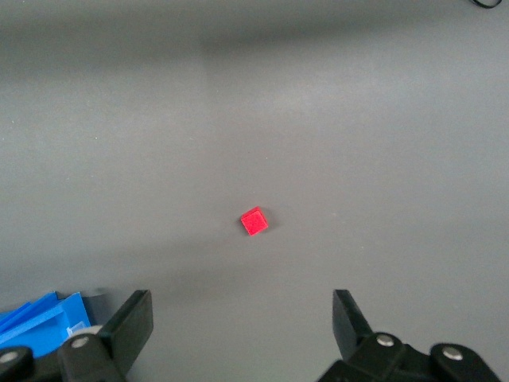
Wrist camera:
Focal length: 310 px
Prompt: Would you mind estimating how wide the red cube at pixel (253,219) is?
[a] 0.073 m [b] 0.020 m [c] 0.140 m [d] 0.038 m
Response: [d] 0.038 m

